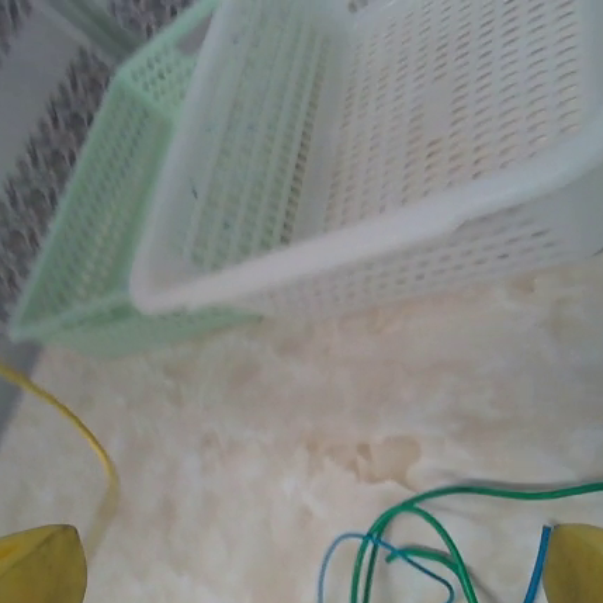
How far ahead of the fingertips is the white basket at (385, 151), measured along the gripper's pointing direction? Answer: 31.9 cm
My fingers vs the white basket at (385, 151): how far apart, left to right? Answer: 5.0 cm right
